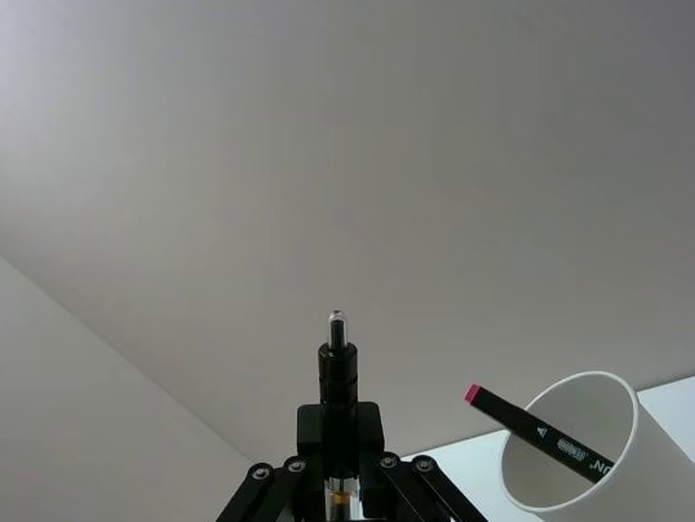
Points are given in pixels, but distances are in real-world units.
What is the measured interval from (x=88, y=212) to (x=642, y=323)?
588 millimetres

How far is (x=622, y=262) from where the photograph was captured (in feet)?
1.185

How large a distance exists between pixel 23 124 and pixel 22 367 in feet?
1.123

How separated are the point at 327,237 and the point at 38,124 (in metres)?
0.345

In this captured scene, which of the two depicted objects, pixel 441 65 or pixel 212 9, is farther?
pixel 212 9

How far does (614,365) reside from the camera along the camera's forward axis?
0.422 m

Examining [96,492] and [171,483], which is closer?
[96,492]

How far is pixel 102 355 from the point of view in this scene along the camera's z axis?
0.748 m

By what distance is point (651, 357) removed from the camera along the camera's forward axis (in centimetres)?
40.1

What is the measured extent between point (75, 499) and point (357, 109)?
2.082ft

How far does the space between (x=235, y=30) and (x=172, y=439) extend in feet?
2.026

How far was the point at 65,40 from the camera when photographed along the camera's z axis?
443 mm

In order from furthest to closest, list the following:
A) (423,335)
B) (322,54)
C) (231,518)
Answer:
(423,335)
(322,54)
(231,518)

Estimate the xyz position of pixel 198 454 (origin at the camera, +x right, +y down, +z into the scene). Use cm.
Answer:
(-23.1, 30.0, 77.1)

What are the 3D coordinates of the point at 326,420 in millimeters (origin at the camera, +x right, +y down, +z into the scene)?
(-6, 48, 153)

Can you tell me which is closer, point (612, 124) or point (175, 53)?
point (612, 124)

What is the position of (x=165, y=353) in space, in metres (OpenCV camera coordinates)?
(-0.282, 0.144, 0.775)

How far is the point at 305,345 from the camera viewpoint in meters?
0.591

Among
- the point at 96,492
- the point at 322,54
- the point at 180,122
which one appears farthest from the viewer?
the point at 96,492

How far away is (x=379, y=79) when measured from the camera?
0.349 m

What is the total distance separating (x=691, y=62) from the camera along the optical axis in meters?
0.271

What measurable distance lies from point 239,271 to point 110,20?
26.4 centimetres

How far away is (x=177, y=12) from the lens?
0.379 meters
